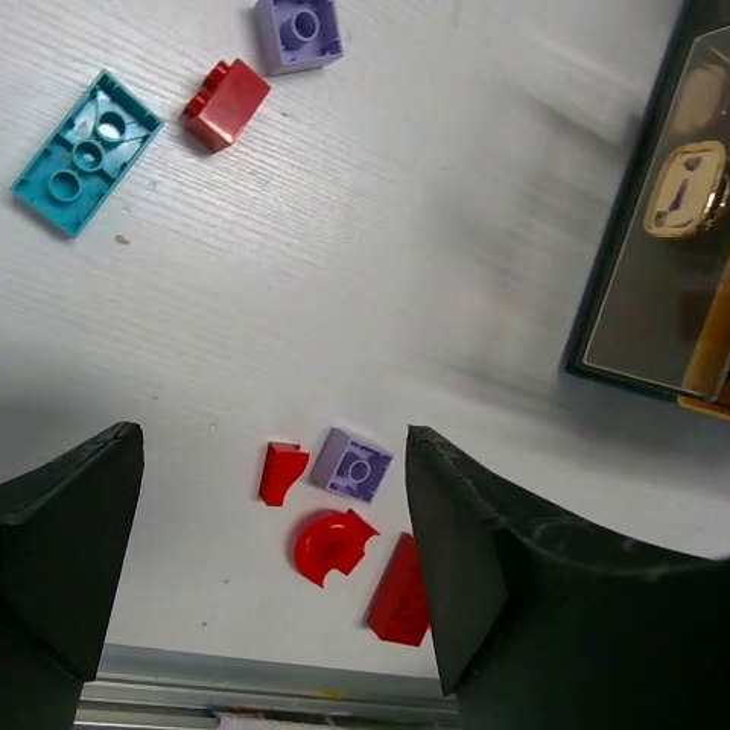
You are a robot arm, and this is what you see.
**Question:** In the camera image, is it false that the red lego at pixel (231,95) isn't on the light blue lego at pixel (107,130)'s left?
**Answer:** no

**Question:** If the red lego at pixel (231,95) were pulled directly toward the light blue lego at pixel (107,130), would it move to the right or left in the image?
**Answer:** left

